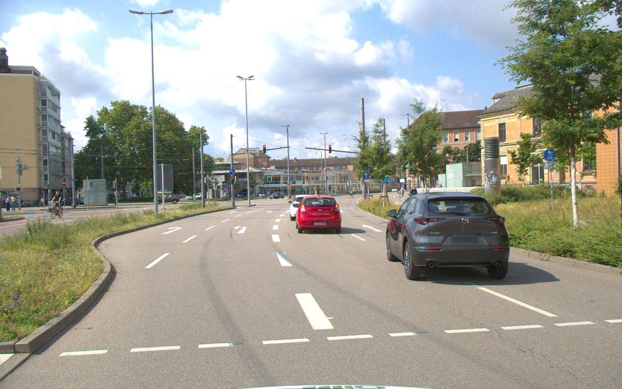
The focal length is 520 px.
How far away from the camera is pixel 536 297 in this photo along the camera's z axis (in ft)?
25.7

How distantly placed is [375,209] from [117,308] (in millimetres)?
29820

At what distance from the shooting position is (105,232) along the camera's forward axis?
1899cm

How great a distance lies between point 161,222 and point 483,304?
2259cm

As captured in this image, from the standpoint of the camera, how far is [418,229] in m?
8.71

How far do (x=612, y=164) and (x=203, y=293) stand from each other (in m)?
31.2

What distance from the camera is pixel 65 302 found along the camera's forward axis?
6.94 meters

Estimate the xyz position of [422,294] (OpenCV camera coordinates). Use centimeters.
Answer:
(163, 150, 802)

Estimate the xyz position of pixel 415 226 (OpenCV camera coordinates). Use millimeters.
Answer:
(1652, 547, 8668)

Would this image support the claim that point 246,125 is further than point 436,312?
Yes

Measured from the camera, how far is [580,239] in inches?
430

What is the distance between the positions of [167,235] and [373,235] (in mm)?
7719

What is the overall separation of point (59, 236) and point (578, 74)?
1510 cm

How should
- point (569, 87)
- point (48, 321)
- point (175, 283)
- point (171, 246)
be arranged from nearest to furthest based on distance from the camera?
point (48, 321), point (175, 283), point (569, 87), point (171, 246)

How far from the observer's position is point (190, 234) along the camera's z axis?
20611 millimetres

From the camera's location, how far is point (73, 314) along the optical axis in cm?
642

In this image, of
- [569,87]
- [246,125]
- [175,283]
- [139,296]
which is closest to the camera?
[139,296]

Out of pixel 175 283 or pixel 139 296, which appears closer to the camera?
pixel 139 296

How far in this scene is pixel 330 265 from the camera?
1141 centimetres

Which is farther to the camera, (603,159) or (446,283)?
(603,159)

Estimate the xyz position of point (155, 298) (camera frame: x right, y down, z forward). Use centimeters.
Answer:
(-242, 153, 788)

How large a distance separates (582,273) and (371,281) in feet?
13.5

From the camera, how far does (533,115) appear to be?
12662 millimetres
